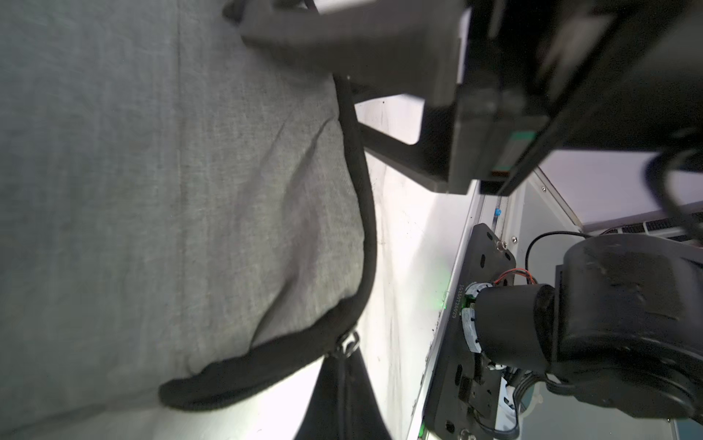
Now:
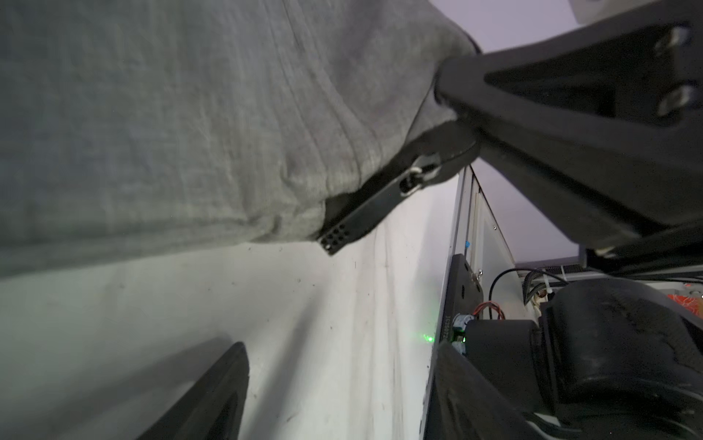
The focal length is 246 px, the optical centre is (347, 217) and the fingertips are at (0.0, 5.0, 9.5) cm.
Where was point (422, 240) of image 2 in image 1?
[429, 216]
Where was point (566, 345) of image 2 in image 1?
[566, 307]
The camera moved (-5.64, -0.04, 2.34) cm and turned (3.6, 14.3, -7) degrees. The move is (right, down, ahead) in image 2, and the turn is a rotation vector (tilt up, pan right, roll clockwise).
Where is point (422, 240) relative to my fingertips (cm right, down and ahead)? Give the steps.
In image 1: (429, 216)
Lens distortion: small
With the camera's turn undone = (429, 216) rotated by (-3.6, -14.3, 7) degrees = (364, 237)
Disparity in x = 364 - 422 = -58 px
Pixels from centre = 364 - 347 = 17 px
Depth = (focal length * move right - pixels from centre * move ahead) / disparity = (246 * (-5.64) - 17 * 2.34) / (-58) = (-1387.44 - 39.78) / (-58) = -1427.22 / (-58) = 24.6 cm
Right of the camera ~ 7.5 cm
Down from the camera ~ 2.1 cm
Offset = (right, down, depth) - fingertips = (7.5, 2.1, 24.6) - (0.0, 5.0, 9.5) = (7.5, -2.9, 15.1) cm
If I closed now, would that point be between the fingertips? no
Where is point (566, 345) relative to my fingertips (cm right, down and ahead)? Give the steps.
In image 1: (566, 307)
Lens distortion: small
With the camera's turn undone = (566, 307) rotated by (-3.6, -14.3, 7) degrees = (467, 329)
Disparity in x = 467 - 566 = -99 px
Pixels from centre = 467 - 347 = 120 px
Depth = (focal length * move right - pixels from centre * move ahead) / disparity = (246 * (-5.64) - 120 * 2.34) / (-99) = (-1387.44 - 280.8) / (-99) = -1668.24 / (-99) = 16.9 cm
Right of the camera ~ 15.1 cm
Down from the camera ~ 8.3 cm
Offset = (right, down, depth) - fingertips = (15.1, 8.3, 16.9) - (0.0, 5.0, 9.5) = (15.1, 3.3, 7.4) cm
If I closed now, would that point be between the fingertips? no
